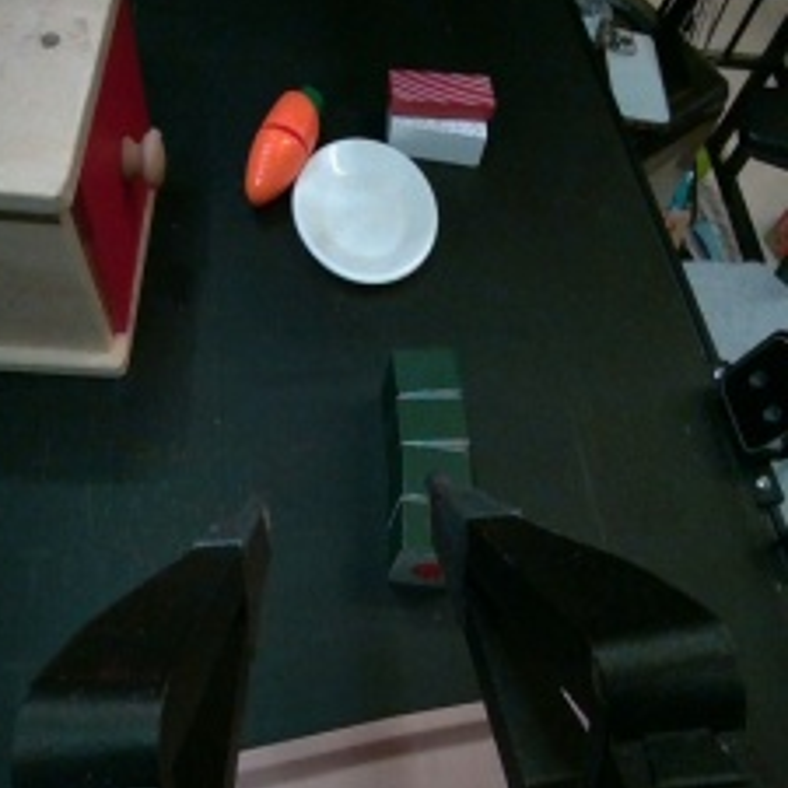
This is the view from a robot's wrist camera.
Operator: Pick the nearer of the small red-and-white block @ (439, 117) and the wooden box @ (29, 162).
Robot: Should be the wooden box.
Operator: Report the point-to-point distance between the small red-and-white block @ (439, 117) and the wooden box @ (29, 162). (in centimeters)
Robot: About 30.1 cm, straight-line.
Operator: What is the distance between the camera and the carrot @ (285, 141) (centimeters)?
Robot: Maybe 39.5 cm.
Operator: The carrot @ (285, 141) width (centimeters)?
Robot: I'd estimate 3.8 cm.
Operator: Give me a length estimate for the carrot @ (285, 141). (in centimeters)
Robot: It measures roughly 8.7 cm.
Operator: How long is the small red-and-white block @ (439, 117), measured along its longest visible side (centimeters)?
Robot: 7.8 cm, roughly.
